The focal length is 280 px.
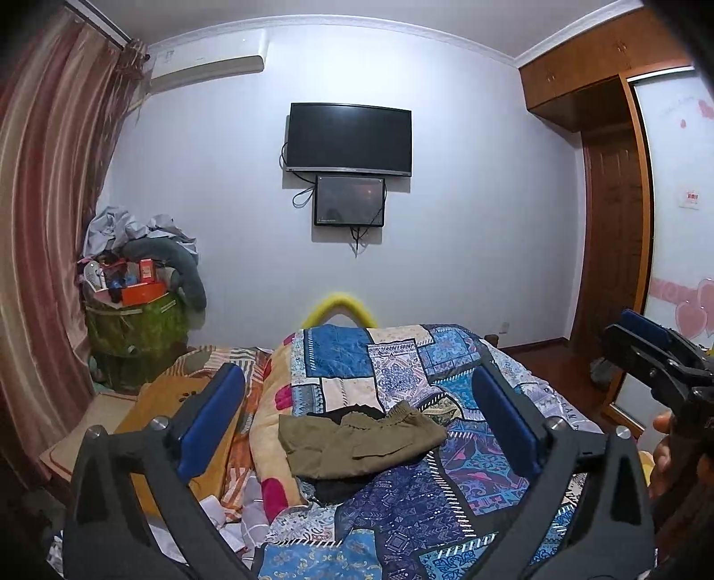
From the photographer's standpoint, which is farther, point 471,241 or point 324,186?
point 471,241

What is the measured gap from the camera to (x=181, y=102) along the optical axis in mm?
1237

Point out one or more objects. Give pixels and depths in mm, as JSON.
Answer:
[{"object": "crumpled olive cotton pants", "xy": [362, 444], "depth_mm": 482}]

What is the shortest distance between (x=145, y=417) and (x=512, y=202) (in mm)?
2308

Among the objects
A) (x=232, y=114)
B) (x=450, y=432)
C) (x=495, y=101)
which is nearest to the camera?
(x=450, y=432)

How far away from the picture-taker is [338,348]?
870 millimetres

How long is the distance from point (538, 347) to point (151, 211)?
3.24 meters

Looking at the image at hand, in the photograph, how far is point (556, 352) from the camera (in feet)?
6.47

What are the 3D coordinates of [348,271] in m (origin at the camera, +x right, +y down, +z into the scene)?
(-0.059, -0.099, 1.654)

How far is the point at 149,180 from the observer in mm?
1320

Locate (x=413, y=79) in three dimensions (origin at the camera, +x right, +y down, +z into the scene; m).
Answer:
(0.364, -1.394, 1.416)

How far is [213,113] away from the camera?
1303 mm

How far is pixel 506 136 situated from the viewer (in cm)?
159.3

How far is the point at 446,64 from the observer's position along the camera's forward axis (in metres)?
1.41

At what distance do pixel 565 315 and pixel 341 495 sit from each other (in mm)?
2608

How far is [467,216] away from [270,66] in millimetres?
1668

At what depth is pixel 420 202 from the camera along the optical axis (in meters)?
1.62

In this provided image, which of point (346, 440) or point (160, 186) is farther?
point (160, 186)
